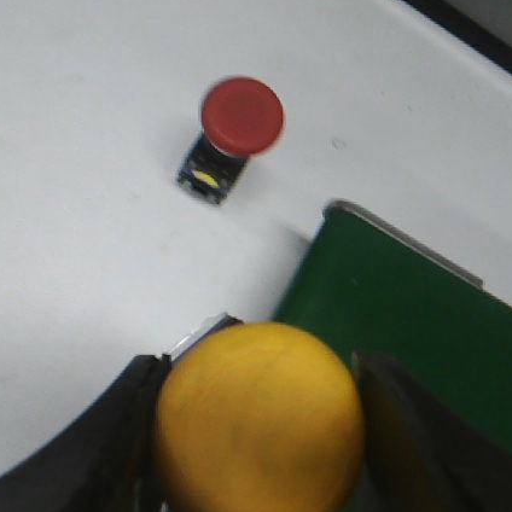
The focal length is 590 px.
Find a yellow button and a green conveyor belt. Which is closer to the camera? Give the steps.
Yellow button: at (261, 451), depth ≈ 9.8 cm
Green conveyor belt: at (451, 359), depth ≈ 26.6 cm
Compare the depths: 9.8 < 26.6
Closer: yellow button
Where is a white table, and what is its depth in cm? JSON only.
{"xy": [28, 236], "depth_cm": 29.8}
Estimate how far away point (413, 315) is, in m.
0.266
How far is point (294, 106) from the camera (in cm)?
35.3
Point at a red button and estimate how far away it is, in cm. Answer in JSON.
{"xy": [233, 131], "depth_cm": 25.7}
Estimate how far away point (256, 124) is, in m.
0.261
